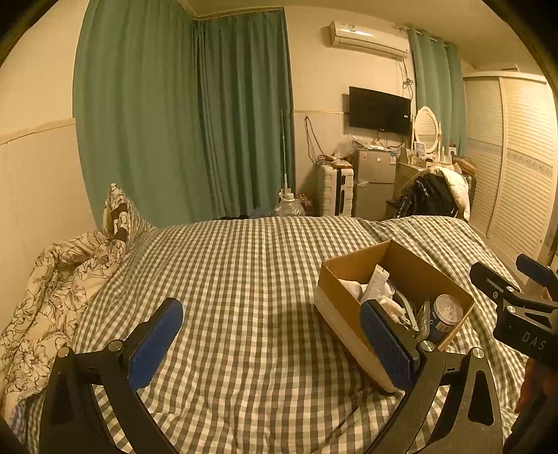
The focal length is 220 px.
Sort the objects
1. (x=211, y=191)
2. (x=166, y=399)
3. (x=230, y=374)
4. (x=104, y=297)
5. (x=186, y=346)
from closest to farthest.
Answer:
(x=166, y=399), (x=230, y=374), (x=186, y=346), (x=104, y=297), (x=211, y=191)

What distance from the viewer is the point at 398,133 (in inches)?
70.33

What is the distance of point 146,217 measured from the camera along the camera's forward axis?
42.91 inches

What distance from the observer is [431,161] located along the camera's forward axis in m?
1.646

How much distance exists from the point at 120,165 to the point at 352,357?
1188mm

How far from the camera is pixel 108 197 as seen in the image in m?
0.520

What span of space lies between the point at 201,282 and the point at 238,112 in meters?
1.973

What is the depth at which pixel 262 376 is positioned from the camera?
283mm

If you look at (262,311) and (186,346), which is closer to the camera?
(186,346)

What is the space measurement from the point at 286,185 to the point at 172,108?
1.375 metres

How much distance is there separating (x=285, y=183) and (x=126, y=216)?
187.1 centimetres

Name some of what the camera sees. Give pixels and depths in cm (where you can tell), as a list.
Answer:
- pillow (120, 216): 49.1 cm
- box (356, 265): 36.8 cm
- floral quilt (52, 290)

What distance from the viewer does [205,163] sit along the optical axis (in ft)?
6.865

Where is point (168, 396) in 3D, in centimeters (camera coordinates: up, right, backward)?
(-23.5, -15.3, -23.0)

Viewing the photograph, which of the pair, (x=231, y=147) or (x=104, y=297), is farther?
(x=231, y=147)

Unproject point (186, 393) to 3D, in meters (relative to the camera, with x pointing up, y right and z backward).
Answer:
(-0.237, -0.130, -0.250)

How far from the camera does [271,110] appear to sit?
188.6 centimetres

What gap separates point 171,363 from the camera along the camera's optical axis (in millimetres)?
287
